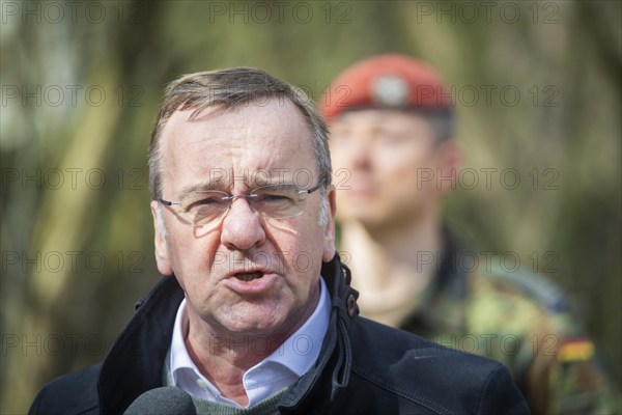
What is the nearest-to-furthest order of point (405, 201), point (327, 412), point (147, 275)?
point (327, 412), point (405, 201), point (147, 275)

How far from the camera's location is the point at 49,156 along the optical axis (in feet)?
56.6

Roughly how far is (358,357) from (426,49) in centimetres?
1477

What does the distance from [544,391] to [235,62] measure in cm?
1166

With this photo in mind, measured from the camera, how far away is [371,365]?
6578 mm

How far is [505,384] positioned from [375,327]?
573mm

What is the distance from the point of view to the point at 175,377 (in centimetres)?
670

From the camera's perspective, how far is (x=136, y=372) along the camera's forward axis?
21.8 ft

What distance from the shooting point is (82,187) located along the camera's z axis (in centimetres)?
1563

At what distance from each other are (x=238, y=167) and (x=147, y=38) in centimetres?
908

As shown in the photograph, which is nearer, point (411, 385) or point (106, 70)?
point (411, 385)

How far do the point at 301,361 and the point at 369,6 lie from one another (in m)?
17.9

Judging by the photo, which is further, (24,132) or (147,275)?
(147,275)

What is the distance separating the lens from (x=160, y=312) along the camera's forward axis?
23.0ft

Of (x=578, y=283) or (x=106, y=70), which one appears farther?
(x=578, y=283)

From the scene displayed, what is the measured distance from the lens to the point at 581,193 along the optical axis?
21109 mm

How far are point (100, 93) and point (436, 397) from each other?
9215mm

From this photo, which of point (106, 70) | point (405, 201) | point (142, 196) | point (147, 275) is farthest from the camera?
point (147, 275)

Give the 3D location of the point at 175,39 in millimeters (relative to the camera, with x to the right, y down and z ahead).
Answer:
(-1049, -1298, 18250)

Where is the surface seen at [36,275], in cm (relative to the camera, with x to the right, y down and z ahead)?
(-183, 45, 1572)

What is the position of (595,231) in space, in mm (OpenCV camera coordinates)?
(2658, 228, 21984)

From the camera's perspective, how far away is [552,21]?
63.9ft

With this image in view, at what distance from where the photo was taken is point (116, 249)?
63.4 ft
